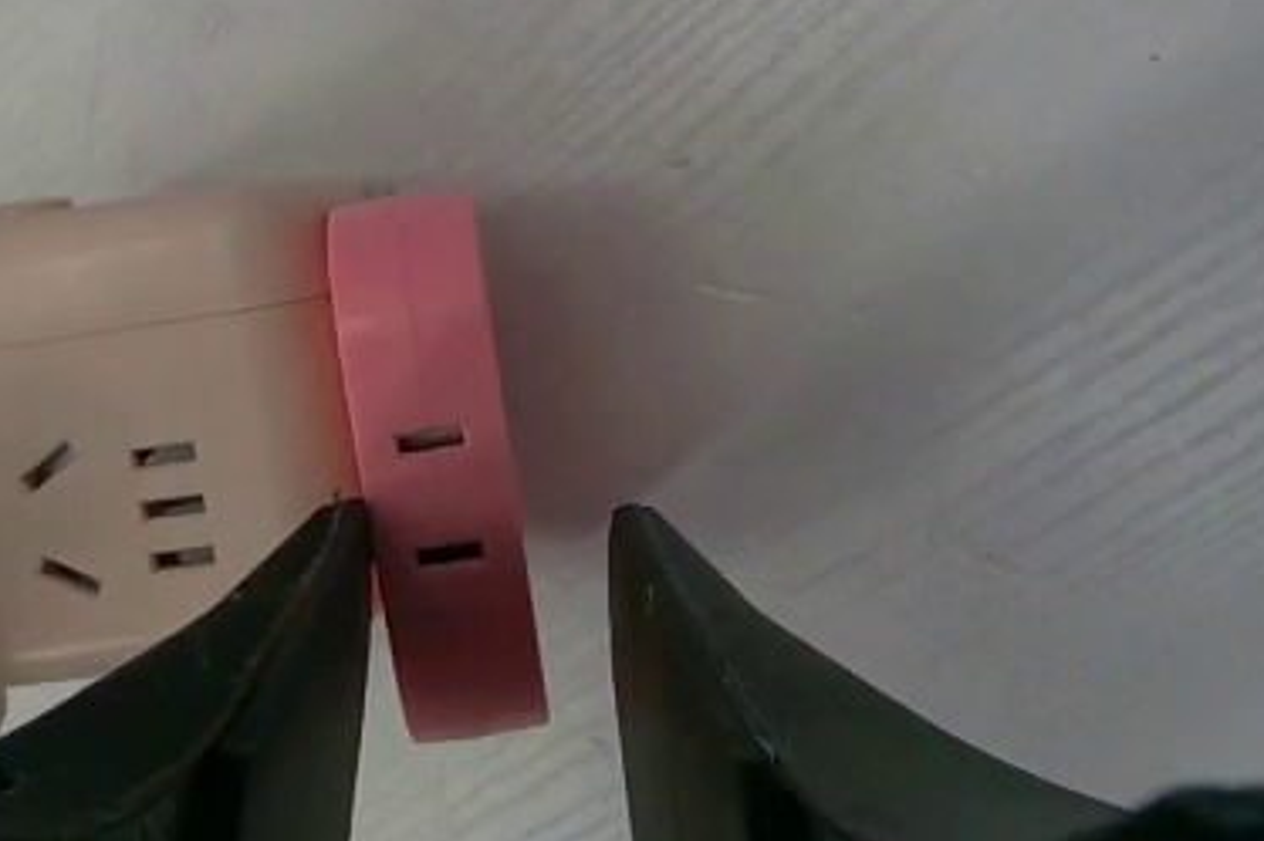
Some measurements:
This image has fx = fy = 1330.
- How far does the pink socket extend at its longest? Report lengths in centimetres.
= 6
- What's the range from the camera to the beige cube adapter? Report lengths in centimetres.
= 15
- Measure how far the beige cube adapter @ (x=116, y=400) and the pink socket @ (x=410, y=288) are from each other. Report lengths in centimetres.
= 4
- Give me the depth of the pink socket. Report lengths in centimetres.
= 15
